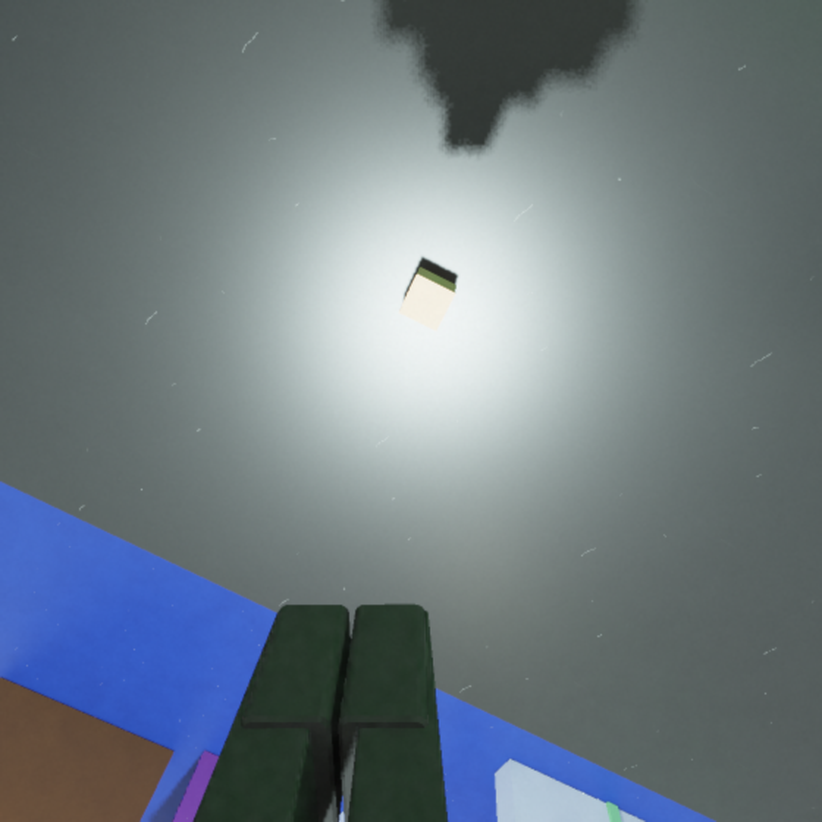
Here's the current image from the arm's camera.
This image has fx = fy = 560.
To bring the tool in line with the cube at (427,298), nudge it right.
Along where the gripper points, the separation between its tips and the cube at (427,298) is 28.4 cm.
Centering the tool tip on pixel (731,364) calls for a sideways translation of 22.8 cm to the right.
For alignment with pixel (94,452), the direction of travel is left.
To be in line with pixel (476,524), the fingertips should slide 6.1 cm to the right.
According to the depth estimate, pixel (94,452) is 45.4 cm from the camera.
